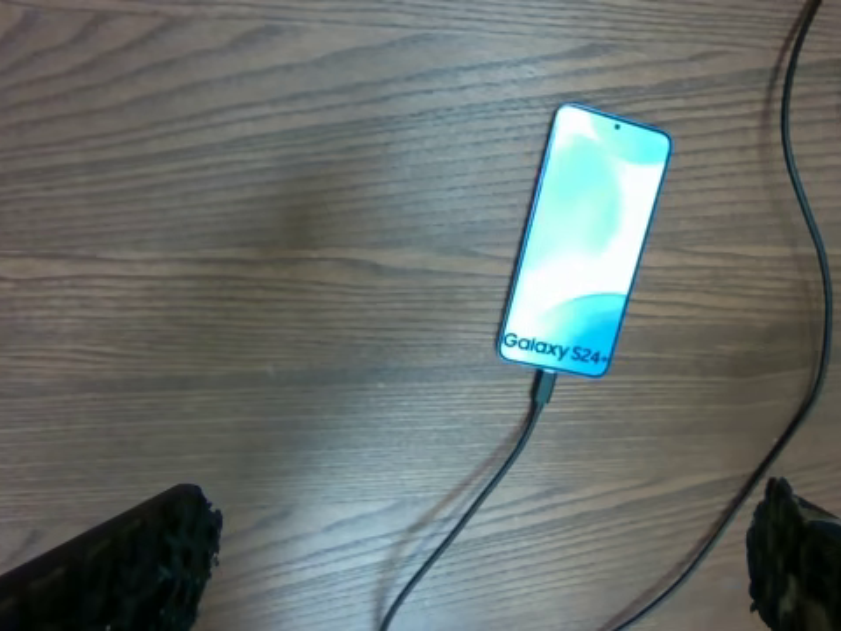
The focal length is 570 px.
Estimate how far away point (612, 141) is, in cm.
33.8
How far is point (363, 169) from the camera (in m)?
0.325
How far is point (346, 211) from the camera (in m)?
0.328
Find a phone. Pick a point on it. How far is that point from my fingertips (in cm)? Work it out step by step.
Where the fingertips would meet: at (484, 518), depth ≈ 9.5 cm
Phone: at (607, 155), depth ≈ 33.9 cm
Forward = object depth − fingertip depth = 33.9 − 9.5 = 24.4 cm
Right of the fingertips ≈ 7.0 cm
Down from the fingertips ≈ -13.0 cm
Total distance = √(forward² + right² + down²) = √(24.4² + 7.0² + (-13.0)²) = 28.5 cm
